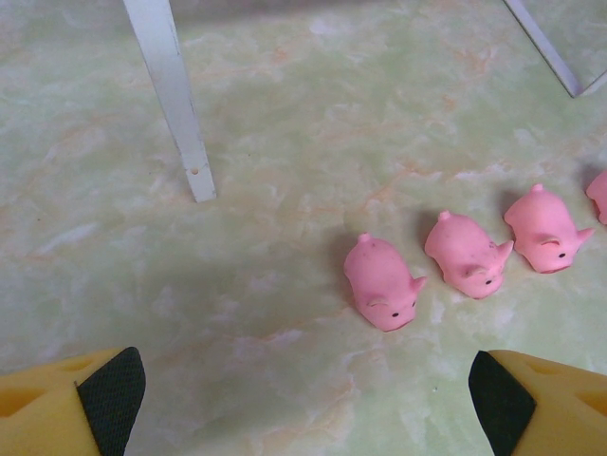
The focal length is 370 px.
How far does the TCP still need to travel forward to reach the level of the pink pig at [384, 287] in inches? 2.9
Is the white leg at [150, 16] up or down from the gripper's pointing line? up
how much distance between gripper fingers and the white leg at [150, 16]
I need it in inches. 4.0
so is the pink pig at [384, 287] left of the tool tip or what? nope
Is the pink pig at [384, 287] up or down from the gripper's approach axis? down
